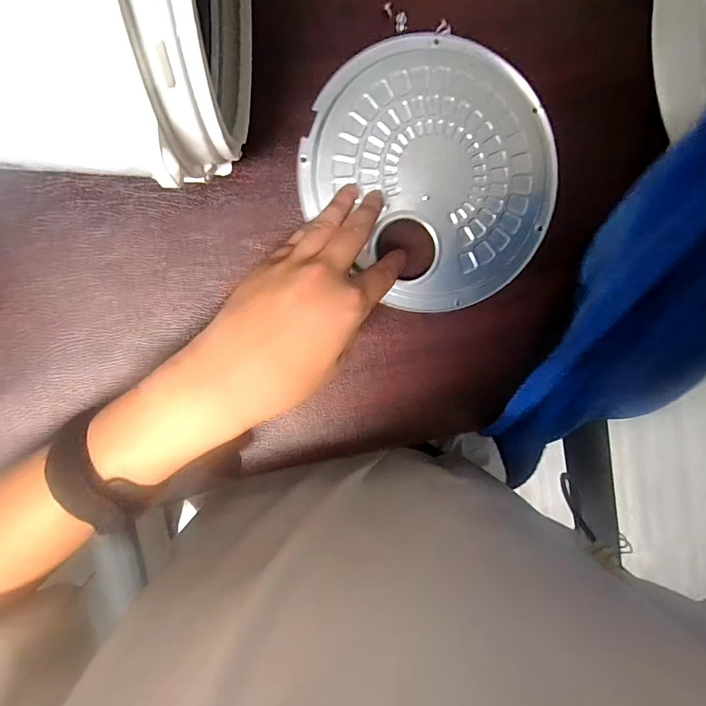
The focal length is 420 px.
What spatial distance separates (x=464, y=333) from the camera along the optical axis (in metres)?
0.321

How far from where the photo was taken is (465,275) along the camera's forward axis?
30.7 cm

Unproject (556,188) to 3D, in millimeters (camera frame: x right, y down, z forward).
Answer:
(151, -122, 312)

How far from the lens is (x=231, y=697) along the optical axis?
0.549 ft

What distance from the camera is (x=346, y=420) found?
1.018 ft

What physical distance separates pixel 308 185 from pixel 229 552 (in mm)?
250

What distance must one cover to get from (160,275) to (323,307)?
0.136 m

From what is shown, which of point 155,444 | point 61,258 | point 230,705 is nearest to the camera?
point 230,705

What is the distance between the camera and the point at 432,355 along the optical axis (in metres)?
0.318

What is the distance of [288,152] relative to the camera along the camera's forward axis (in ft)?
0.949

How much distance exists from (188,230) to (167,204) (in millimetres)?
21

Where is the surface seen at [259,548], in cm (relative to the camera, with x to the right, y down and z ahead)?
(-6.0, 12.5, 26.9)

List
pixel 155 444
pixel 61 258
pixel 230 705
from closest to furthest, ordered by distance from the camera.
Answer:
pixel 230 705 → pixel 155 444 → pixel 61 258

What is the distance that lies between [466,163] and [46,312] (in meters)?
0.306

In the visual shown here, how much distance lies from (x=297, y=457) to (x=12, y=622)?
0.570ft

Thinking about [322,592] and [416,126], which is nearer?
[322,592]

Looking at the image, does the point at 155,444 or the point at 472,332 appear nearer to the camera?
the point at 155,444

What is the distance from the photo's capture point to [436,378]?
32.0 cm

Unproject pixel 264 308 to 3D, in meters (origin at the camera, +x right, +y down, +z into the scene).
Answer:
(-0.045, -0.023, 0.216)

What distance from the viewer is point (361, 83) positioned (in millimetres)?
282

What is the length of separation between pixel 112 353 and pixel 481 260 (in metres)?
0.268

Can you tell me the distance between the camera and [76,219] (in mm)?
279

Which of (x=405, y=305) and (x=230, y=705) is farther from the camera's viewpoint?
(x=405, y=305)
